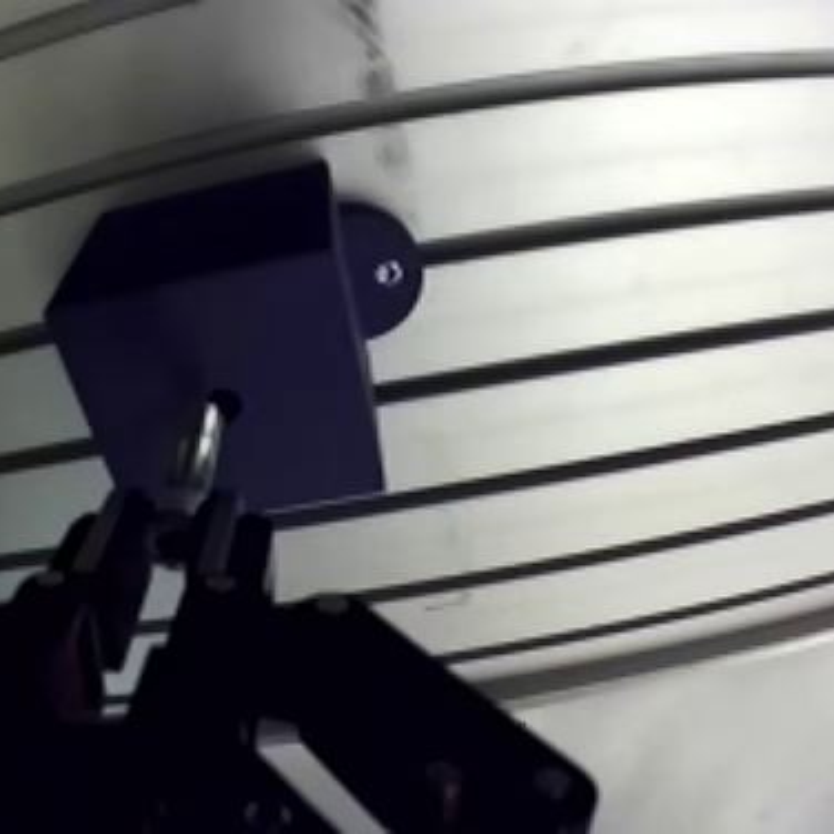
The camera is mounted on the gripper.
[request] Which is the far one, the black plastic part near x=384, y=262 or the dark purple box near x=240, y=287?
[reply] The black plastic part.
